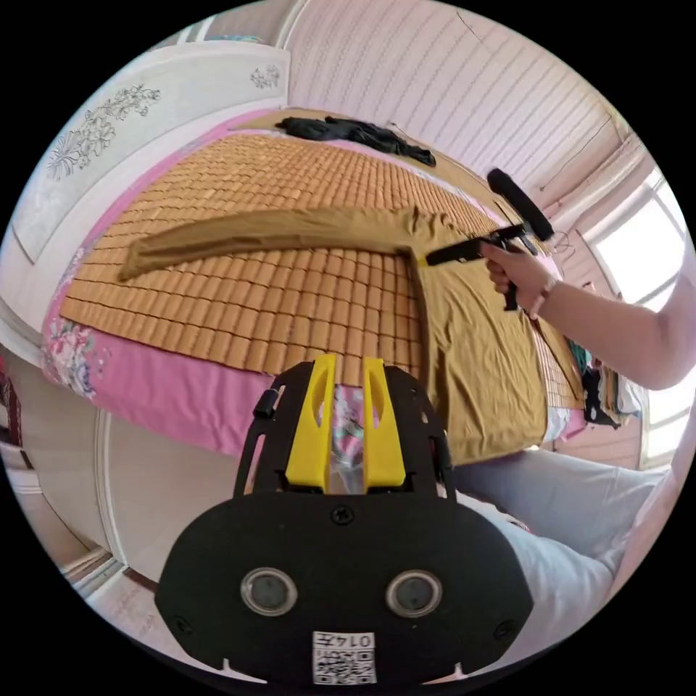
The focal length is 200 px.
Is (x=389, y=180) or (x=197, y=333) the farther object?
(x=389, y=180)

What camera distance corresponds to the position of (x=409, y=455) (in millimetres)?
67

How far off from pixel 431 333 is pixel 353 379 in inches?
6.38

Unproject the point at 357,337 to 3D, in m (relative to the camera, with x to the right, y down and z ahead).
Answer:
(0.008, -0.025, 0.289)

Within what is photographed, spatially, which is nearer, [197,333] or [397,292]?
[197,333]

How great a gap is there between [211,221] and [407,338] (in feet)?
1.367

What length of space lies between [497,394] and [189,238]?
645 mm

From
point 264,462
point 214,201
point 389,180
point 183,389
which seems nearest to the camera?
point 264,462

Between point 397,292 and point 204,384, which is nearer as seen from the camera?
point 204,384

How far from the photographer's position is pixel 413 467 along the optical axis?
0.063 metres

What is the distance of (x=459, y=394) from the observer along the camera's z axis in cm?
31.1

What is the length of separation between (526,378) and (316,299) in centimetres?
51.4

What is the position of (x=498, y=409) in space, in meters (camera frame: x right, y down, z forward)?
(0.290, 0.109, 0.333)

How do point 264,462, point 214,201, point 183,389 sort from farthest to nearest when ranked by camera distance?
point 214,201
point 183,389
point 264,462

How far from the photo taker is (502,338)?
1.268ft

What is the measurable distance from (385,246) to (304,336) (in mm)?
245

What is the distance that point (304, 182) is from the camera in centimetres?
39.0

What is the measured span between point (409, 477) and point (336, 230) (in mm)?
399

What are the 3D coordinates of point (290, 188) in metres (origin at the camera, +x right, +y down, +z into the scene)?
(-0.142, -0.383, 0.368)

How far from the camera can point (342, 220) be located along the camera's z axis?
1.192ft

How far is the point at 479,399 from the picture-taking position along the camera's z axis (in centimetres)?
32.1

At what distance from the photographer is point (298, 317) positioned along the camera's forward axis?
27.0 centimetres

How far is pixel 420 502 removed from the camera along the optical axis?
0.157ft
